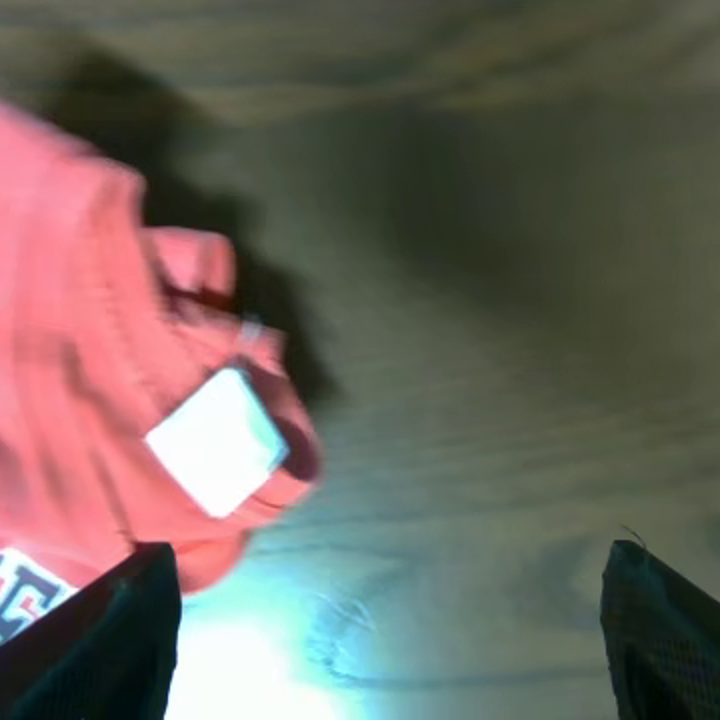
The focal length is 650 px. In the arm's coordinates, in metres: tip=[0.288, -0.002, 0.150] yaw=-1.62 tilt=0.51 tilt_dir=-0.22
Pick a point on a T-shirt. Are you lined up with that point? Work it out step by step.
T-shirt: pixel (1, 331)
Spot straight below the gripper: (352, 475)
Offset right in the image ~ -0.106 m
Offset up in the image ~ 0.049 m
Image right, in the arm's axes = (cos(yaw), sin(yaw)) = (cos(-1.62), sin(-1.62)) = (-0.049, -0.999)
Image up, in the arm's axes = (-sin(yaw), cos(yaw)) = (0.999, -0.049)
Move = offset right * image right + offset up * image up = -0.106 * (-0.049, -0.999) + 0.049 * (0.999, -0.049) = (0.054, 0.103) m
New position = tip + move = (0.288, -0.002) + (0.054, 0.103) = (0.342, 0.101) m
Length of the move = sqrt(0.054**2 + 0.103**2) = 0.116 m
Lined up (within 0.02 m)? 0.116 >= 0.02, so no
